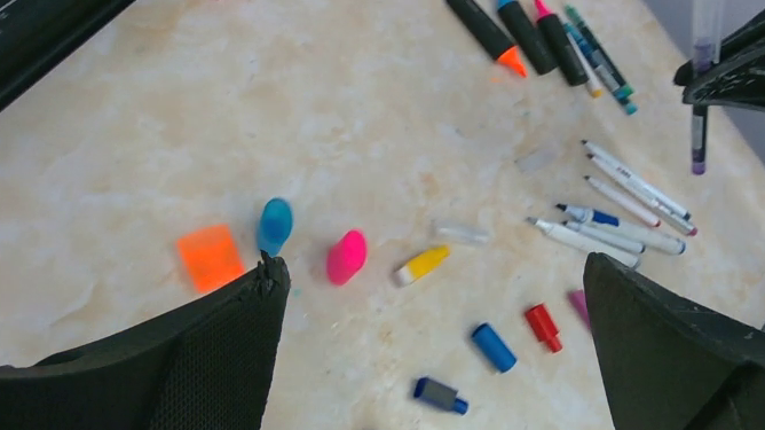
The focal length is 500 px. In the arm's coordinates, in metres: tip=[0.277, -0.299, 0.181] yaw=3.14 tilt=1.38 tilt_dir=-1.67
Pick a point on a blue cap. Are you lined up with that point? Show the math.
Blue cap: at (487, 338)
Going straight down, the gripper lands at: (314, 359)
Error right in the image ≈ 0.107 m
Error up in the image ≈ 0.019 m
Image right, in the arm's axes = (cos(yaw), sin(yaw)) = (cos(3.14), sin(3.14)) = (-1.000, 0.002)
Image up, in the arm's axes = (-sin(yaw), cos(yaw)) = (-0.002, -1.000)
Move = error right × image right + error up × image up = 0.107 × (-1.000, 0.002) + 0.019 × (-0.002, -1.000) = (-0.107, -0.019) m
Target = tip + move = (0.277, -0.299) + (-0.107, -0.019) = (0.170, -0.318) m
Distance to move = √((-0.107)² + (-0.019)²) = 0.109 m
Lined up (within 0.02 m)? 0.109 ≥ 0.02, so no
